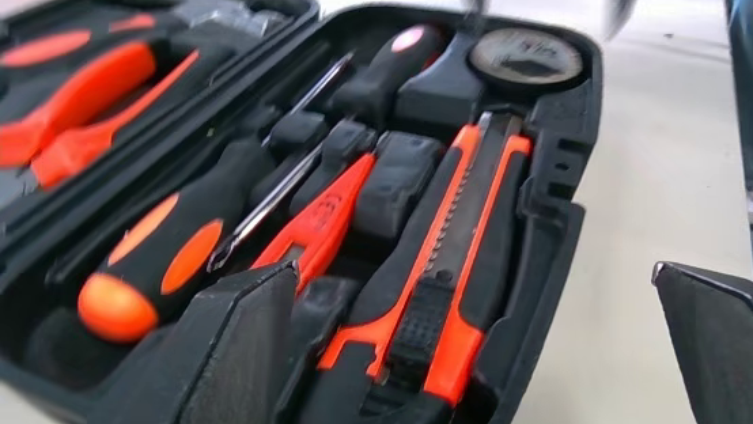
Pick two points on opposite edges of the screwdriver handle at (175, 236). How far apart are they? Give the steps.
Physical size: about 2.3 cm
Edge pixels: (149, 213), (204, 261)
Apparent size = sqrt((204 - 149)^2 + (261 - 213)^2) = 73 px
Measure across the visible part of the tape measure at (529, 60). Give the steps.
Physical size: about 5.2 cm
Edge pixels: (469, 60), (582, 60)
Apparent size = 582 - 469 = 113 px
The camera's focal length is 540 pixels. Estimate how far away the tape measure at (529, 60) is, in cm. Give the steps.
Depth = focal length * physical size / apparent size = 540 * 5.2 / 113 = 24.8 cm
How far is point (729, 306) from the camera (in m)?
0.079
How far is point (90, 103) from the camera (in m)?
0.217
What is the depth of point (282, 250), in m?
0.163
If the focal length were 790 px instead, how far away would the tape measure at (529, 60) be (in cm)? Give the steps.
Depth = focal length * physical size / apparent size = 790 * 5.2 / 113 = 36.4 cm
